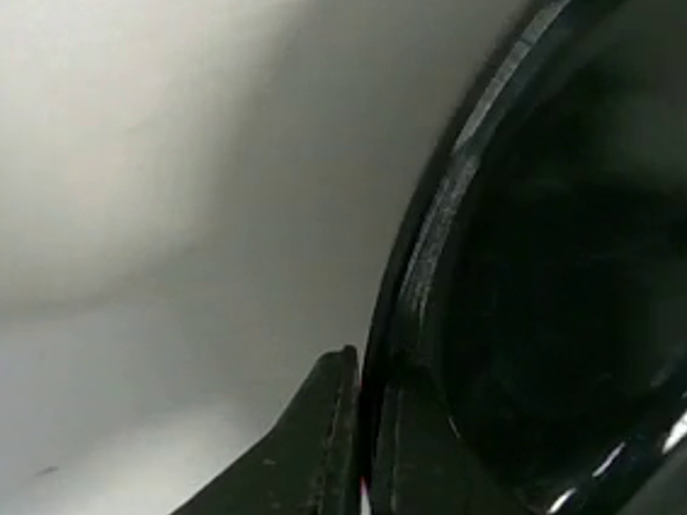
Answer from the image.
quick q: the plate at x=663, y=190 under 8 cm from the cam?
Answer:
no
